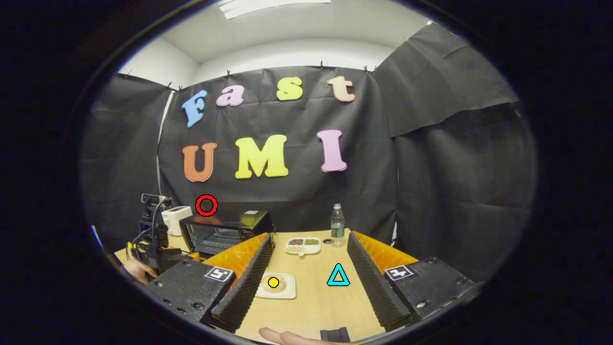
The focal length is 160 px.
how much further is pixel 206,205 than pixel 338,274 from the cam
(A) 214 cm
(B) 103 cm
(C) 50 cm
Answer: (C)
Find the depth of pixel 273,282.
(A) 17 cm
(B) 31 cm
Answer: (B)
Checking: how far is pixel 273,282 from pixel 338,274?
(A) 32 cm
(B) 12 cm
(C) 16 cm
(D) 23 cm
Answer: (D)
